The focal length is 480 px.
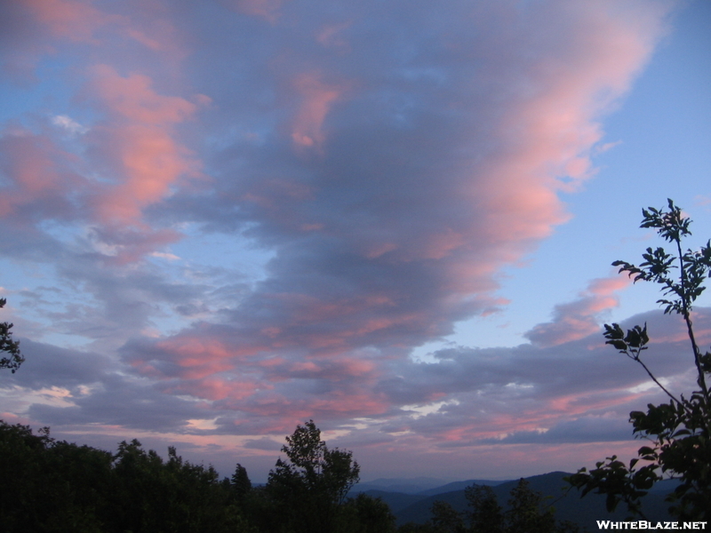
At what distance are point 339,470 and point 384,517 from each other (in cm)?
1811

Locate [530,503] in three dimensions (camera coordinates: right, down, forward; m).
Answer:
(11.55, 15.67, 32.06)

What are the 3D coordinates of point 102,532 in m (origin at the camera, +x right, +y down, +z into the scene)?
(-13.92, 14.66, 26.69)

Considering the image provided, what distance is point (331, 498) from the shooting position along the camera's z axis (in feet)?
141

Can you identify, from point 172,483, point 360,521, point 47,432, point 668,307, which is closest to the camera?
point 668,307

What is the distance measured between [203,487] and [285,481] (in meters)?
12.9

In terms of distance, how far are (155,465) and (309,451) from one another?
13384mm

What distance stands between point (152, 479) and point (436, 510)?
89.4 ft

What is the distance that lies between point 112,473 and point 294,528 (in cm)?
1541

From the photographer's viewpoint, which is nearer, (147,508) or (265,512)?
(147,508)

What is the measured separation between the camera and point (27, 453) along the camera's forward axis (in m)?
27.9

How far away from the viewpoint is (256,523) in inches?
1832

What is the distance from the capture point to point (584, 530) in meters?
37.1

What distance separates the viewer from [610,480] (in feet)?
18.3

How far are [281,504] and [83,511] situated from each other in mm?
20846

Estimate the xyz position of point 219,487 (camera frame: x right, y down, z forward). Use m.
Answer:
(-9.86, 15.97, 35.03)

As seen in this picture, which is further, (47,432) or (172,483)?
(47,432)

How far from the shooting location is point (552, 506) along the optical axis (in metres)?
6.66

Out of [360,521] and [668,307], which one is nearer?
[668,307]

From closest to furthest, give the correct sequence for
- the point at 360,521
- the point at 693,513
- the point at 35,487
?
the point at 693,513 → the point at 35,487 → the point at 360,521

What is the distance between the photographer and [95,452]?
38594 mm

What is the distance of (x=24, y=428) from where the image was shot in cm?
4206

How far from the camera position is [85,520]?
79.6ft
